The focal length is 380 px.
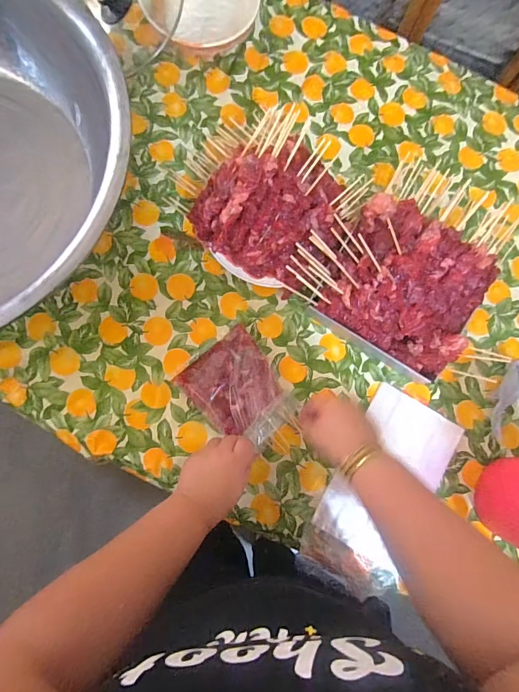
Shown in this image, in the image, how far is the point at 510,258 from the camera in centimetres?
69.3

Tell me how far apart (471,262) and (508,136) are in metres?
0.329

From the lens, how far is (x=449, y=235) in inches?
23.13

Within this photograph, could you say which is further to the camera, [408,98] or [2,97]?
[408,98]

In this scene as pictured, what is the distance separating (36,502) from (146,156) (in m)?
1.227

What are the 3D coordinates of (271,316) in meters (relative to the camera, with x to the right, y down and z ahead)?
(0.019, -0.049, 0.642)

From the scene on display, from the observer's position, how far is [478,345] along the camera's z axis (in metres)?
0.667

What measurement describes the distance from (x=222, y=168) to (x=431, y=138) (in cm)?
42.1

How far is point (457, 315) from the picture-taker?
61.9cm

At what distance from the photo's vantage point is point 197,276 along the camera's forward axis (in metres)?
0.645

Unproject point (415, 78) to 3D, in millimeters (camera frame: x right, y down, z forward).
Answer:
(296, -504, 736)

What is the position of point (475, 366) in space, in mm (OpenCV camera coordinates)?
(364, 36, 651)

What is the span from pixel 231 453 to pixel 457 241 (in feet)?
1.515

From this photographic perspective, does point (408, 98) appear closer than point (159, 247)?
No

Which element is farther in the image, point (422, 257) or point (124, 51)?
point (124, 51)

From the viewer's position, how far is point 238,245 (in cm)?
57.7

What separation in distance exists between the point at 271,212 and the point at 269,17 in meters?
0.461

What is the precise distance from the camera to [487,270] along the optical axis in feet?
1.979

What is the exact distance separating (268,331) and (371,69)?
1.774 feet

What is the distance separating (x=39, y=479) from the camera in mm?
1309

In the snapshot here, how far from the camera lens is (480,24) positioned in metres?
0.956
